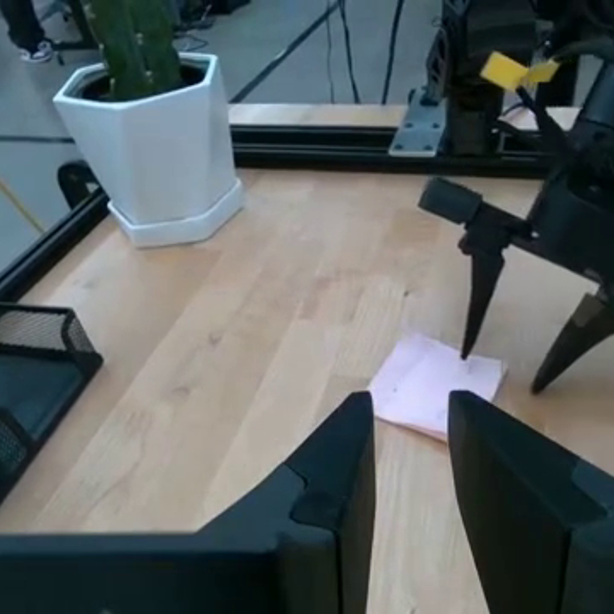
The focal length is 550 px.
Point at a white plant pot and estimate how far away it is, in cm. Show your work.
Location: (152, 142)
Edges: (89, 163), (230, 138)
Span in pixels = sqrt((230 - 89)^2 + (163 - 138)^2) = 143 px
Real span ≈ 12.4 cm
Distance = focal length * real span / span in pixels = 550 * 12.4 / 143 = 47.7 cm
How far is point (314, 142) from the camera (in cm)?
62.9
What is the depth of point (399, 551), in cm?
28.6
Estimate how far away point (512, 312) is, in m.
0.411
